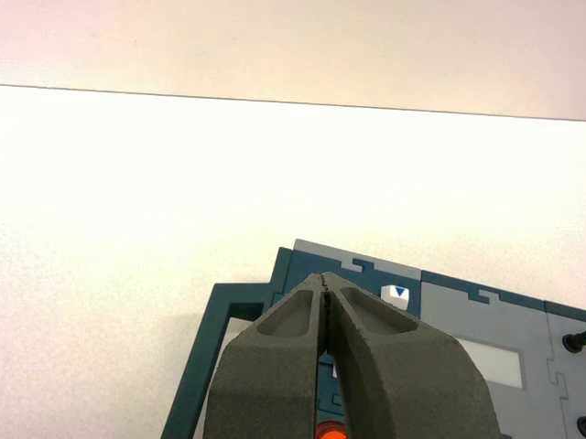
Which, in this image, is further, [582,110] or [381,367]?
[582,110]

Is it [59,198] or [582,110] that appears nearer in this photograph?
[59,198]

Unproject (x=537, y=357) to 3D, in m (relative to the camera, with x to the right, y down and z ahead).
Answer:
(0.170, 0.096, 0.273)

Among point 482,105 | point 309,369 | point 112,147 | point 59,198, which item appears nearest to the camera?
point 309,369

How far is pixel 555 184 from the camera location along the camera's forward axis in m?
0.497

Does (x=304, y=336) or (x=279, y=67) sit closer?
(x=304, y=336)

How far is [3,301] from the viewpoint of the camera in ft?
1.076

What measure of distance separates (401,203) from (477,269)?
0.345ft

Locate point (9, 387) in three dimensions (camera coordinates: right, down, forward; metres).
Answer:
(-0.211, 0.125, 0.294)

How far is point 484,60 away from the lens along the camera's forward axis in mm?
478

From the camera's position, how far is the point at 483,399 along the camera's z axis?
0.228ft

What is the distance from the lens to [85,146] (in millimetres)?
427

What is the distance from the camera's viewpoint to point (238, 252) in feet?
1.254

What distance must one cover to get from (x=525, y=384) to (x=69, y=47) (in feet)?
1.705

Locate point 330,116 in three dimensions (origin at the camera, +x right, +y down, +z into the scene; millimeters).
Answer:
(49, -132, 507)

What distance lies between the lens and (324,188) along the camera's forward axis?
44.1 centimetres

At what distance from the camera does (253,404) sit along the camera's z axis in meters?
0.069

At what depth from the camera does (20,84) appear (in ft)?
1.503

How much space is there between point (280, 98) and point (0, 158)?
31.3 cm

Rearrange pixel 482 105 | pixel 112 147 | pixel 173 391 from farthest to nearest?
1. pixel 482 105
2. pixel 112 147
3. pixel 173 391

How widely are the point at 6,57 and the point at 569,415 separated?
23.72 inches

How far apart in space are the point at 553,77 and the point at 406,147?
0.216 metres

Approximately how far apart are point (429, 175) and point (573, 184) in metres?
0.197
